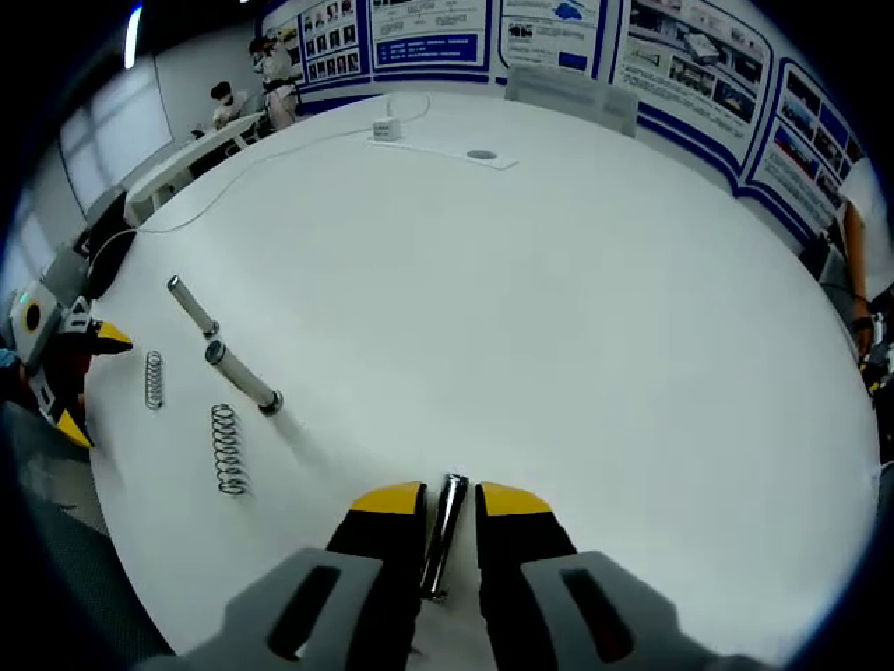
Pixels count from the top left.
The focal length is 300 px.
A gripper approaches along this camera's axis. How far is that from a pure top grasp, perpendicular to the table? About 35°
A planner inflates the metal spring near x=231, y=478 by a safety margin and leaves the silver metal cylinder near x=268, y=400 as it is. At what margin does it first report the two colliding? About 2.0cm
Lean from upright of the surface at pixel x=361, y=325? About 90°
